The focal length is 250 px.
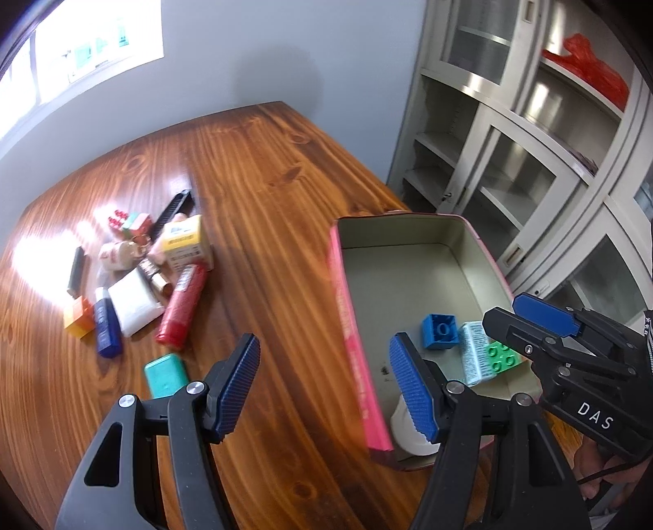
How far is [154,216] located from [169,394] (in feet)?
0.890

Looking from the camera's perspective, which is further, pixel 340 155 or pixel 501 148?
pixel 501 148

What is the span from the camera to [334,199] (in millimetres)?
365

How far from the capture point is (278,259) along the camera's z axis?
29.0 centimetres

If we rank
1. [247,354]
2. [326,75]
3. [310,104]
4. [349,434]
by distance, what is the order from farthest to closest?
[310,104] → [326,75] → [349,434] → [247,354]

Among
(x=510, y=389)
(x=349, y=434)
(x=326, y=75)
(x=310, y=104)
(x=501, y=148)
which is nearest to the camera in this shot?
(x=349, y=434)

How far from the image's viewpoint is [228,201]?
346 mm

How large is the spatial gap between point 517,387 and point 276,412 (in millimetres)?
257

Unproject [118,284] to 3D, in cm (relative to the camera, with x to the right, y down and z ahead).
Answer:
(-24.8, 2.1, 22.5)

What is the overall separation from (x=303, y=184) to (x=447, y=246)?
23.5 cm

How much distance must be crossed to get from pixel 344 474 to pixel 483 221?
1.195m

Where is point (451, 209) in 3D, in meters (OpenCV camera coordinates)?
(0.536, -0.243, 0.971)

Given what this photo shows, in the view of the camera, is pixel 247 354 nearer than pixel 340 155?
Yes

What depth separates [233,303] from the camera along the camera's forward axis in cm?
25.1

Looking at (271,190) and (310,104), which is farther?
(310,104)

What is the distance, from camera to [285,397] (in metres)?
0.200

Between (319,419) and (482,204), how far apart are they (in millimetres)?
1262

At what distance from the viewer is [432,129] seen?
3.569 feet

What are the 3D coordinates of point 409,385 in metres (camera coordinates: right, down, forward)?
(0.033, 0.047, 0.087)

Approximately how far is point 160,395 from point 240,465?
9.4 cm

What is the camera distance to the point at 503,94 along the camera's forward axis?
52.6 cm

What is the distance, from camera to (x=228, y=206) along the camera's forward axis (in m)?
0.340

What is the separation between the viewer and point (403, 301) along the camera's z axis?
0.880ft
